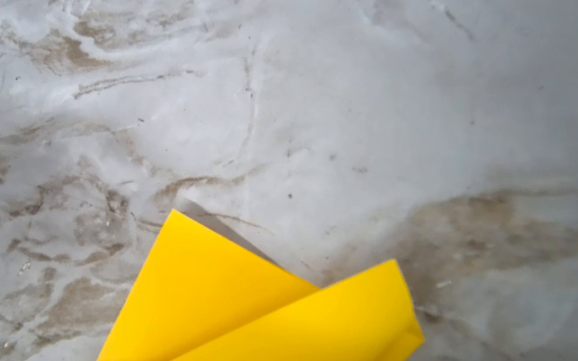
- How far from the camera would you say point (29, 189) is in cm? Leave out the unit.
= 13.1
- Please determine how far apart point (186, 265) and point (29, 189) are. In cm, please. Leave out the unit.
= 8.0
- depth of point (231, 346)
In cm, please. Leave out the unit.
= 8.7
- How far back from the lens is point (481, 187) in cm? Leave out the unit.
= 11.2
